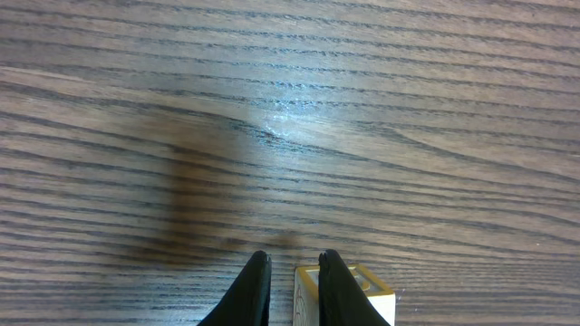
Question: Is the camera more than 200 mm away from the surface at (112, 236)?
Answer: No.

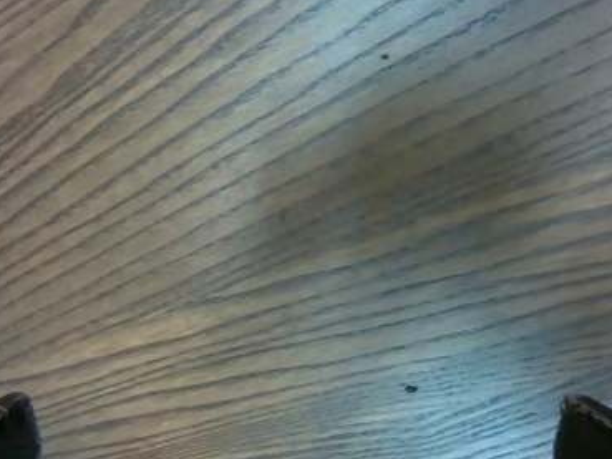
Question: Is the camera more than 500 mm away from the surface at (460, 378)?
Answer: No.

